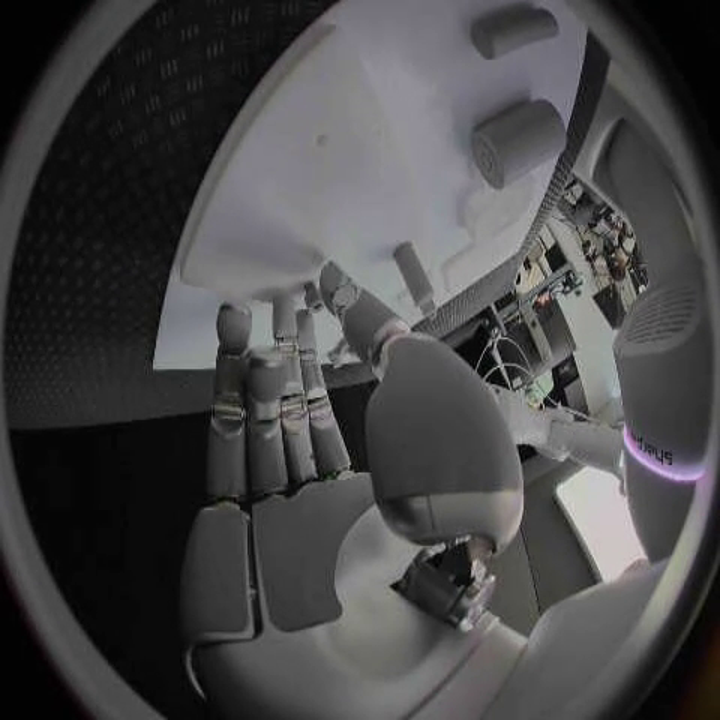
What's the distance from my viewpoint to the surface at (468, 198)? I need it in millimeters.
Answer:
roughly 135 mm
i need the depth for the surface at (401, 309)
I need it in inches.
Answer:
roughly 11.0 in
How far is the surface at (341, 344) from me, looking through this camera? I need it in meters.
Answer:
roughly 0.283 m
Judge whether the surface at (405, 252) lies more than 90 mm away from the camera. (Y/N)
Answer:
Y
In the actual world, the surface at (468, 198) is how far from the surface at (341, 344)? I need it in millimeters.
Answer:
roughly 209 mm
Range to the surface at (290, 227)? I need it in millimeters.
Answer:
roughly 94 mm
